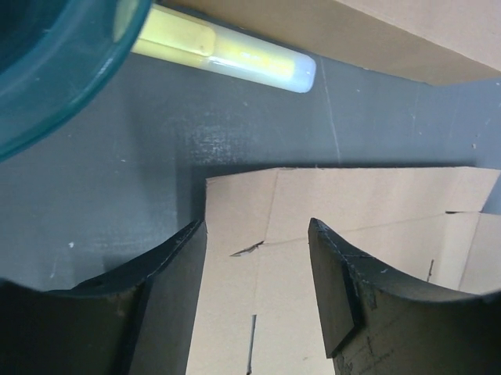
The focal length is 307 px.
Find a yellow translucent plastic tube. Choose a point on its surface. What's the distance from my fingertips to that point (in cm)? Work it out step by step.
Where the fingertips would meet: pixel (256, 227), depth ≈ 14.9 cm
Yellow translucent plastic tube: pixel (223, 59), depth ≈ 16.3 cm
Forward = object depth - fingertip depth = 16.3 - 14.9 = 1.4 cm
Right of the fingertips ≈ -1.8 cm
Down from the fingertips ≈ -8.8 cm
Total distance = √(forward² + right² + down²) = √(1.4² + (-1.8)² + (-8.8)²) = 9.1 cm
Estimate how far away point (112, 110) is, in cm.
15.3
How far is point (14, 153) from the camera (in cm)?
7.4
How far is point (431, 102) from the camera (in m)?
0.290
